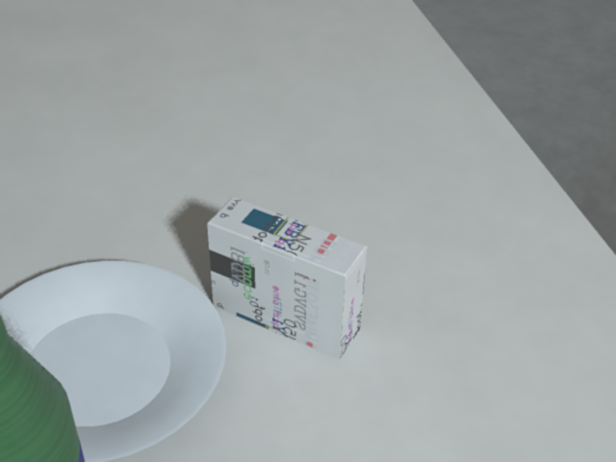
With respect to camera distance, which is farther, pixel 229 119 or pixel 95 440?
pixel 229 119

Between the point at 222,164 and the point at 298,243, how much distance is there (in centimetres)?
18.9

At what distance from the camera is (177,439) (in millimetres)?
497

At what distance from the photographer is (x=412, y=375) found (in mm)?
533

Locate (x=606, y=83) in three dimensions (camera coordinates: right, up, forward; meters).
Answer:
(0.650, 0.321, 1.962)

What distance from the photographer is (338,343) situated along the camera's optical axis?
0.531m

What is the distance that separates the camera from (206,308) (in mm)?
547

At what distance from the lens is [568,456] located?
1.618ft

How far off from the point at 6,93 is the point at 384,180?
32.5 cm

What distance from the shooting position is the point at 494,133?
717 mm

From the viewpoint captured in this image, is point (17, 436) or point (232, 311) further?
point (232, 311)

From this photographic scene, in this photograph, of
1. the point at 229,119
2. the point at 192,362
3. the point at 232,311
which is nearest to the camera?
the point at 192,362

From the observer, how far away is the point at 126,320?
55.6 cm

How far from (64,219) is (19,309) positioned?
0.099m

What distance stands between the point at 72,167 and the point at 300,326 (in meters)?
0.242

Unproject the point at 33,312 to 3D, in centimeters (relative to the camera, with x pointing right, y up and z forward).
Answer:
(-16.7, -5.0, 55.0)

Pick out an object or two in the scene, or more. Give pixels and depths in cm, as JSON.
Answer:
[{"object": "box", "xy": [287, 275], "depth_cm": 51.7}]

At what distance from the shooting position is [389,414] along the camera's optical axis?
1.680 feet
